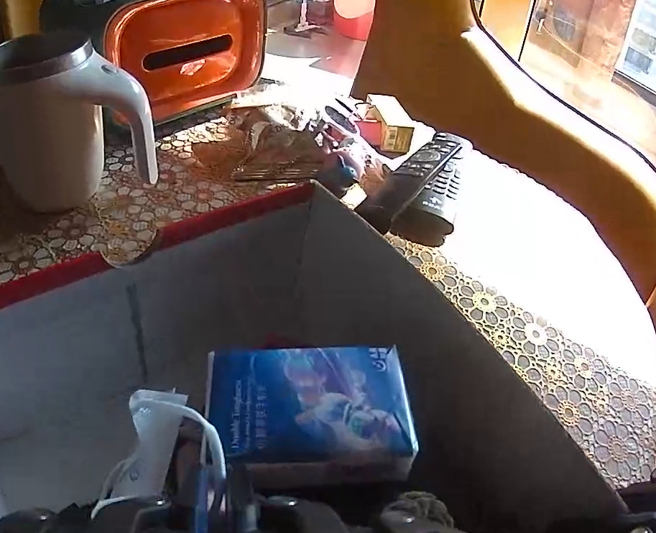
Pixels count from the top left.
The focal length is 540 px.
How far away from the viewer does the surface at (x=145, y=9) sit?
About 0.406 metres.
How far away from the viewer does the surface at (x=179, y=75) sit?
About 0.474 metres.
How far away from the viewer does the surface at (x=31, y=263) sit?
About 0.348 metres.
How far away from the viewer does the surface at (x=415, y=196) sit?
About 0.441 metres.
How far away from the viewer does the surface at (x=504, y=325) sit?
About 0.378 metres.
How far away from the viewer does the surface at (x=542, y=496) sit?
About 0.195 metres.
